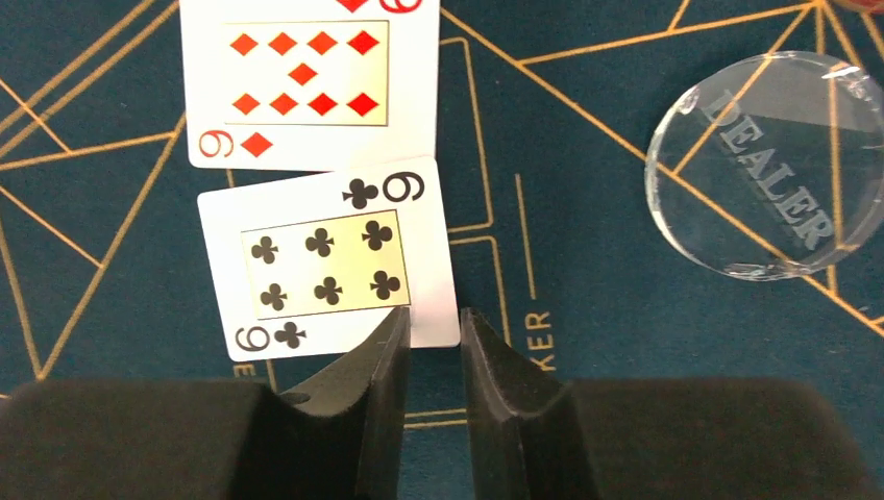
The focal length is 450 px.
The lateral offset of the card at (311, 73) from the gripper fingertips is 4 cm to the left.
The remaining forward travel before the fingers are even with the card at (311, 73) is 6 cm.
